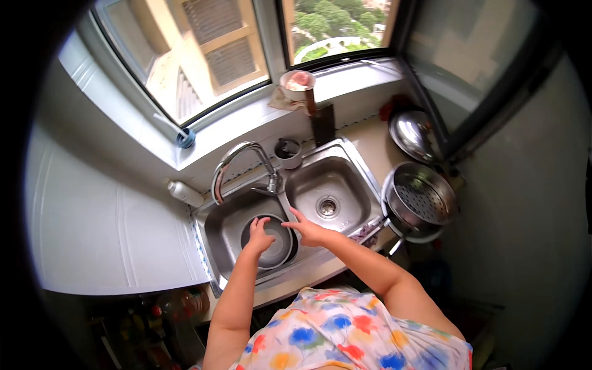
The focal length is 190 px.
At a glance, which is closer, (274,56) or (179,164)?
(274,56)

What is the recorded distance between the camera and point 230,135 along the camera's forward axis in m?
0.589

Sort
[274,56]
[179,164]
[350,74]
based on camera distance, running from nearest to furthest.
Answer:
1. [274,56]
2. [179,164]
3. [350,74]

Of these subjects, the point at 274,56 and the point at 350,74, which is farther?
the point at 350,74

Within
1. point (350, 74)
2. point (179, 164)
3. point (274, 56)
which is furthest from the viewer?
point (350, 74)

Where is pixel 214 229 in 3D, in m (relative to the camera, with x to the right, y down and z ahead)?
(-0.507, 0.195, 0.861)

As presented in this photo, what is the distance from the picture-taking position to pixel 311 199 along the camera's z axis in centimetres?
88.3

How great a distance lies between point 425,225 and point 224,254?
889mm

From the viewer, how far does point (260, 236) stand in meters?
0.512

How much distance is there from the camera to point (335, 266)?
63.4cm

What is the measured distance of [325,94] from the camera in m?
0.631

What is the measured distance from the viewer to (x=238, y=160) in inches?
30.44

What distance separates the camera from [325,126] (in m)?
0.743

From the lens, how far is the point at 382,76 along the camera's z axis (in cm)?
65.4

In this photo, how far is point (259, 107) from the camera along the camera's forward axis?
615mm

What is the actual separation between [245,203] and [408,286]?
0.793 metres

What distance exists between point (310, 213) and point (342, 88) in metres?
0.551

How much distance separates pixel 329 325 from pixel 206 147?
64.2cm

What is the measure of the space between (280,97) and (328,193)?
18.98 inches

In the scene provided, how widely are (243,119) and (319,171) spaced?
0.362 m

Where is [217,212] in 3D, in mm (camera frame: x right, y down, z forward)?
(-504, 112, 902)

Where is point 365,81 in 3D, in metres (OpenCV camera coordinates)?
(0.207, -0.437, 0.645)
